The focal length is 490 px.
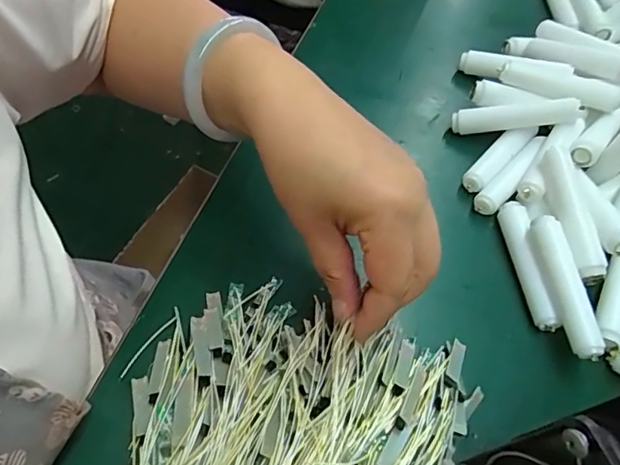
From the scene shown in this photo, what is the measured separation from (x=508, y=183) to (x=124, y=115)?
128.8cm

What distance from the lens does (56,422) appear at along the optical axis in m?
0.218

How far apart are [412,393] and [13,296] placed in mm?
196

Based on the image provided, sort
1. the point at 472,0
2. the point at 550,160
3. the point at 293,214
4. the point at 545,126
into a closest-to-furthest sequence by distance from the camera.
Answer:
the point at 293,214, the point at 550,160, the point at 545,126, the point at 472,0

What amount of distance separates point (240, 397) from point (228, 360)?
0.023 metres

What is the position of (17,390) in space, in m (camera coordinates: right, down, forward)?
(-0.116, 0.063, 0.196)

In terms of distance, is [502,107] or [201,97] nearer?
[201,97]

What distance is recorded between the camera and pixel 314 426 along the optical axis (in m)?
0.242

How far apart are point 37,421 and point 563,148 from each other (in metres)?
0.351

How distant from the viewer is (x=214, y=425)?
24.9 centimetres

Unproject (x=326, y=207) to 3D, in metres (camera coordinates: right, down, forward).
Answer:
(0.007, -0.012, 0.226)

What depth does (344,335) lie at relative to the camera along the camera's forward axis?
259 millimetres

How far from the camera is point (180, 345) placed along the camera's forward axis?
283 millimetres

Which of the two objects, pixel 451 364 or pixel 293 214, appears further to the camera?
pixel 451 364

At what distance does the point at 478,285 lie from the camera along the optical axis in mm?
341

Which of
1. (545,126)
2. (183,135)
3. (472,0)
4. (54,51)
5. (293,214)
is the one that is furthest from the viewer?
(183,135)

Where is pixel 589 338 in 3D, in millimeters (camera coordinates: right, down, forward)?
(164, 63, 290)

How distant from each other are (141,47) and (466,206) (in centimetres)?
25.3

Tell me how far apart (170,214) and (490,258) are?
772 millimetres

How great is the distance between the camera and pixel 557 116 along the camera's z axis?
0.374 metres

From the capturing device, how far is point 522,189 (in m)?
0.350

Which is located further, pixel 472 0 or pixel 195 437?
pixel 472 0

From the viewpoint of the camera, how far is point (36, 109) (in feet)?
0.968
